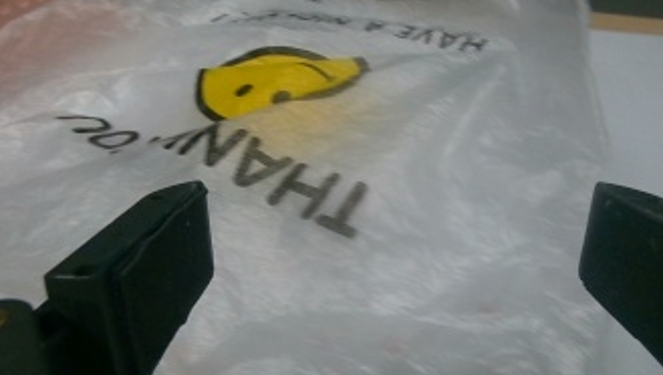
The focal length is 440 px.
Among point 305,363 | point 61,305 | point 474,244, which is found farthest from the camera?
point 474,244

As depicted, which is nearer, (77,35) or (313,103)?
(313,103)

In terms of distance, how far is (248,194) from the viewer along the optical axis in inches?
8.30

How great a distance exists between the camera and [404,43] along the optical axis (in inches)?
11.06

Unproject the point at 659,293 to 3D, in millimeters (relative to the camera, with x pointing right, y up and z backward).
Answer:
(57, -18, -72)

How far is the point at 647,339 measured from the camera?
75 millimetres

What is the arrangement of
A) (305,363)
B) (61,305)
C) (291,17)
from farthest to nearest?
1. (291,17)
2. (305,363)
3. (61,305)

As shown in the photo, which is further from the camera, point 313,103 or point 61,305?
point 313,103

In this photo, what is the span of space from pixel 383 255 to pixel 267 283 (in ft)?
0.161

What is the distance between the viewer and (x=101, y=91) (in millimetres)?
336

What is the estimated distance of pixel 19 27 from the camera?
35.8cm

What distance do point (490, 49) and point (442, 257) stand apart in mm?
150

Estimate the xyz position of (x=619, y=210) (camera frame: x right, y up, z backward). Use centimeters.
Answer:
(5.6, -0.5, -8.1)

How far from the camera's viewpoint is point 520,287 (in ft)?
0.522

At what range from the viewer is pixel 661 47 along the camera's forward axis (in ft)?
1.034

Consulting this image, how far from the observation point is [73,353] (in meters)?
0.064

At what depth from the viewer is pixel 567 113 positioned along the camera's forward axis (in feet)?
0.727

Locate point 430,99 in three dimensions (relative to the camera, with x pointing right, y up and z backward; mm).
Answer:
(53, 47, -233)

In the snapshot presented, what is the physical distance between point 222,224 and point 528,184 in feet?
0.460

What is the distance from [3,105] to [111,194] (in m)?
0.177

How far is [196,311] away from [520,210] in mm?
140

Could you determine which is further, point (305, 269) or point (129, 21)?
point (129, 21)

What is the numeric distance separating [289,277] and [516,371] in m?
0.091
